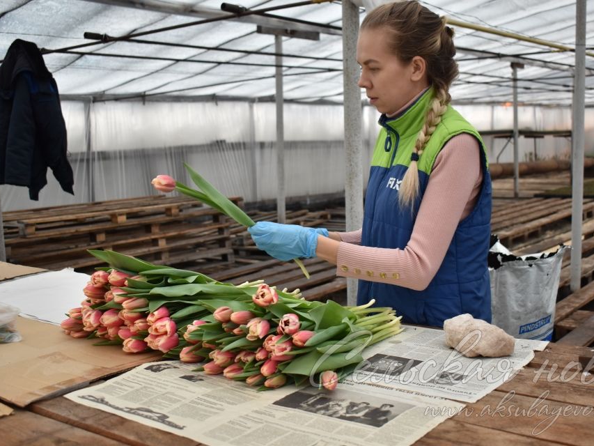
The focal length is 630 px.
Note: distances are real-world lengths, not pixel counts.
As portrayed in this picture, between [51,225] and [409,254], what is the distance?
6328 millimetres

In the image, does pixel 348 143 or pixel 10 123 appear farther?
pixel 10 123

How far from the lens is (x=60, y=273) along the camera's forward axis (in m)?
2.93

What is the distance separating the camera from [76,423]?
132 centimetres

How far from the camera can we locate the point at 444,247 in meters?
1.73

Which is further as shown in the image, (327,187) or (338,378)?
(327,187)

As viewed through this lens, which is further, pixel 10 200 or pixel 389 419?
pixel 10 200

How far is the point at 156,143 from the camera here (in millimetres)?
11956

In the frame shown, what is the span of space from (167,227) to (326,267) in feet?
7.62

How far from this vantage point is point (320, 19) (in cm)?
833

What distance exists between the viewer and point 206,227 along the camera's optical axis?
25.6 ft

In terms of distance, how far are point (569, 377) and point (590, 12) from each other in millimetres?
9360

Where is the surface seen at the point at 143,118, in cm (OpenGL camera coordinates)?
(-285, 195, -1170)

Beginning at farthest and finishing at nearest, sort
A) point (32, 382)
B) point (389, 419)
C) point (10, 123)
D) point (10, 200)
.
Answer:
point (10, 200) → point (10, 123) → point (32, 382) → point (389, 419)

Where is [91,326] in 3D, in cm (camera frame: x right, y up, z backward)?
(-61, -30, -186)

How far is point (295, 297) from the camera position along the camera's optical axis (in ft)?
5.77

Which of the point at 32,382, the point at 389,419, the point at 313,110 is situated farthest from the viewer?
the point at 313,110

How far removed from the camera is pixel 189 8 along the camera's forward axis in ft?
22.7

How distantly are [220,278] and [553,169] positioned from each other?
17631 millimetres

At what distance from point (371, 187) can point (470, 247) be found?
0.38 m

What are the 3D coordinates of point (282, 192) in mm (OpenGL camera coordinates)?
(-221, 460, -9520)

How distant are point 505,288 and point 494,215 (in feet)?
21.8

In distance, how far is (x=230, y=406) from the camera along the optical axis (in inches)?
53.3
